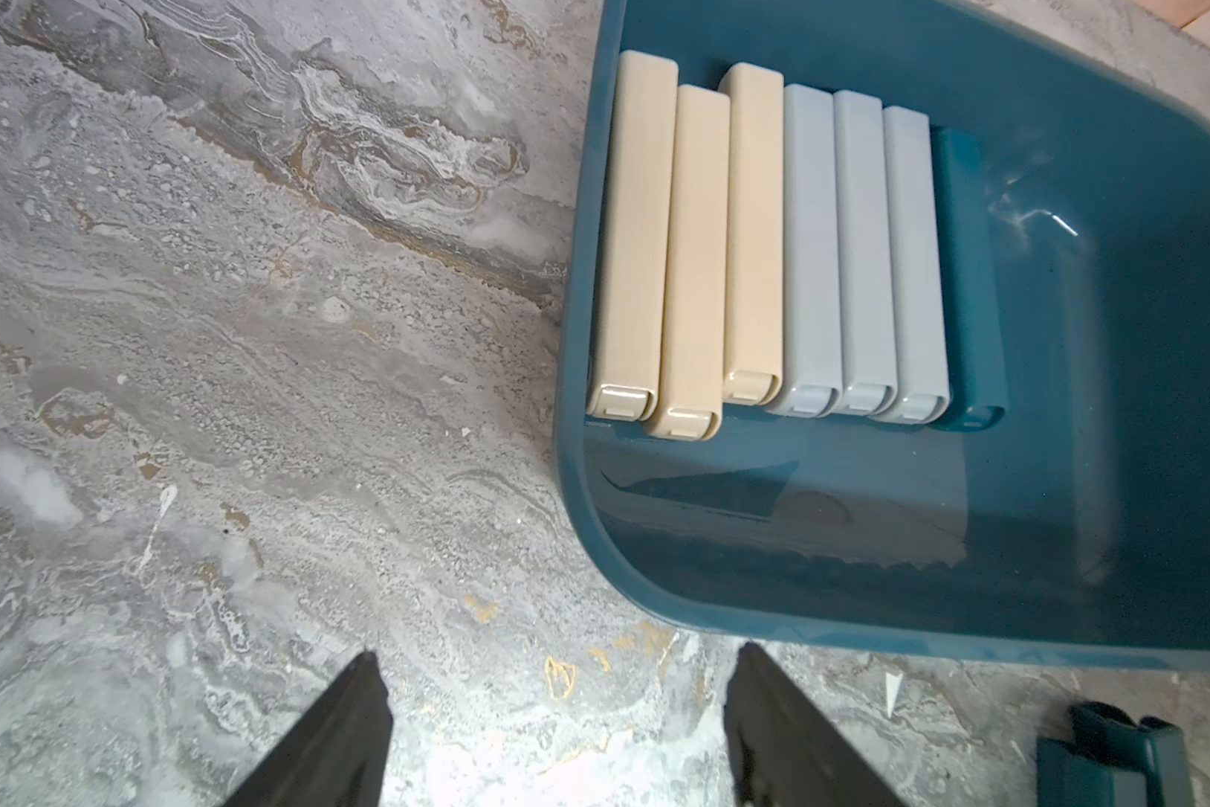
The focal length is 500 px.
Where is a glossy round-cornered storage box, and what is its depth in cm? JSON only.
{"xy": [1093, 430], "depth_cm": 27.9}
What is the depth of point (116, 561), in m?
0.17
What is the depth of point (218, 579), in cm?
18.0
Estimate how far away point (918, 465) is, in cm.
25.4
